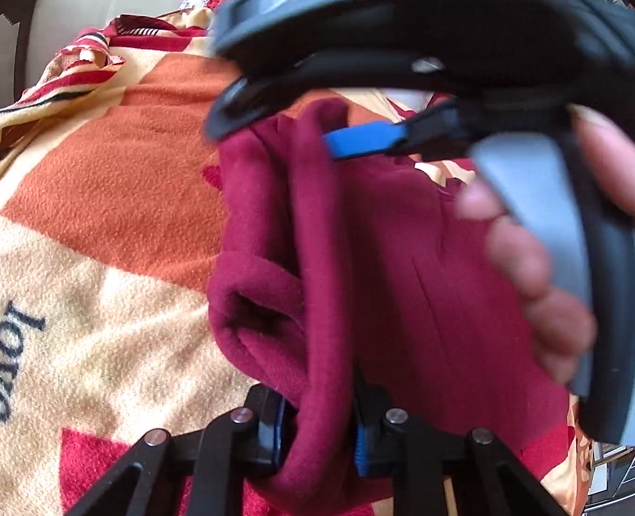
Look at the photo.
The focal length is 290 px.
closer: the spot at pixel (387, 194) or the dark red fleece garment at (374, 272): The dark red fleece garment at (374, 272)
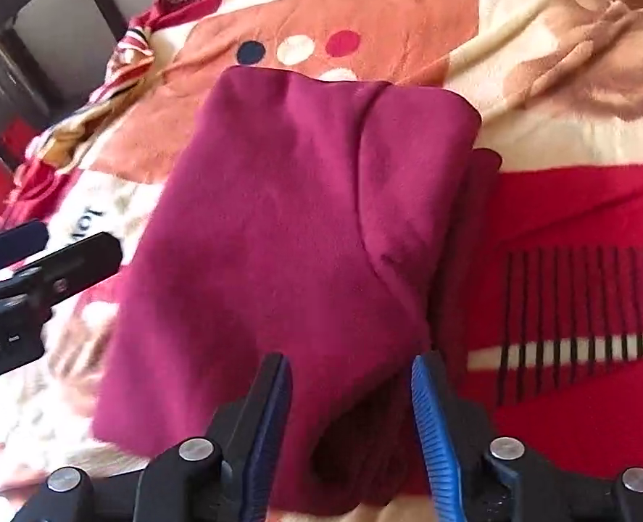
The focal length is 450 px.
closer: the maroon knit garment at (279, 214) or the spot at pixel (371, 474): The spot at pixel (371, 474)
